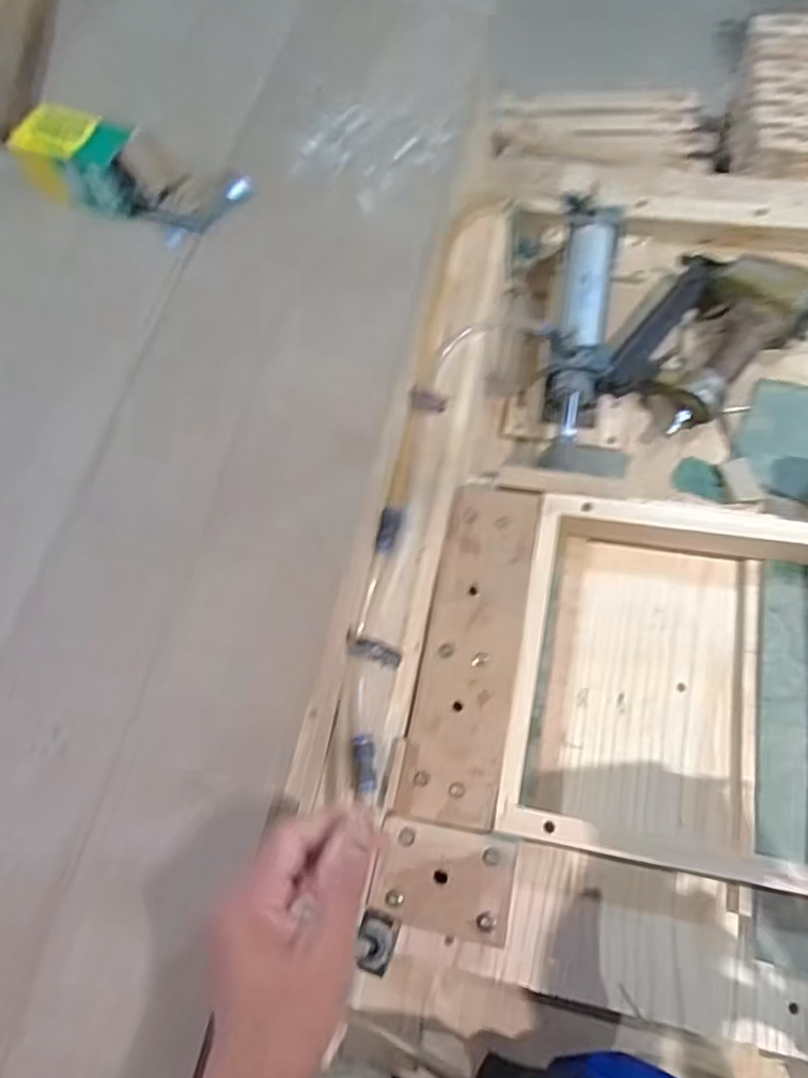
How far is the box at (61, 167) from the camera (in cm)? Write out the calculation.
Edges: (7, 149), (126, 190)
Real span ≈ 12.0 cm
Apparent span = √((126 - 7)² + (190 - 149)²) = 126 px
Focal length ≈ 680 px
Distance from the camera = focal length × real span / apparent span = 680 × 12.0 / 126 = 64.8 cm
